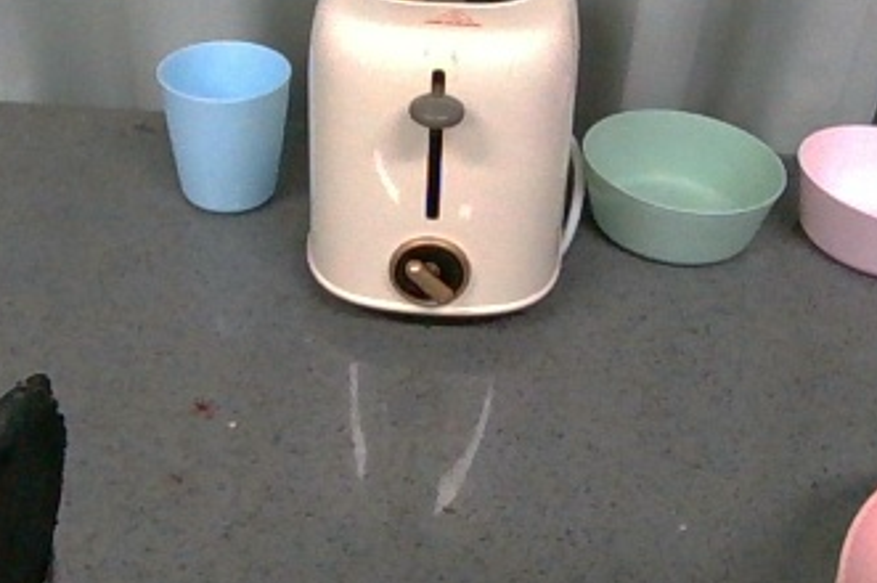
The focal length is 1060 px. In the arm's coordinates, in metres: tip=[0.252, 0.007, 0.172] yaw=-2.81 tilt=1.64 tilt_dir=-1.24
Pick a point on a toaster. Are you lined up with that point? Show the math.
Toaster: at (443, 91)
Where the gripper would land if lowered straight down: below the picture
Offset right in the picture ≈ 0.014 m
Offset up in the picture ≈ 0.367 m
Picture right, in the arm's axes = (cos(yaw), sin(yaw)) = (cos(-2.81), sin(-2.81)) = (-0.946, -0.326)
Picture up, in the arm's axes = (-sin(yaw), cos(yaw)) = (0.326, -0.946)
Move = offset right × picture right + offset up × picture up = 0.014 × (-0.946, -0.326) + 0.367 × (0.326, -0.946) = (0.106, -0.352) m
New position = tip + move = (0.252, 0.007) + (0.106, -0.352) = (0.358, -0.345) m
Distance to move = √(0.106² + (-0.352)²) = 0.368 m
Lined up (within 0.02 m)? 0.368 ≥ 0.02, so no
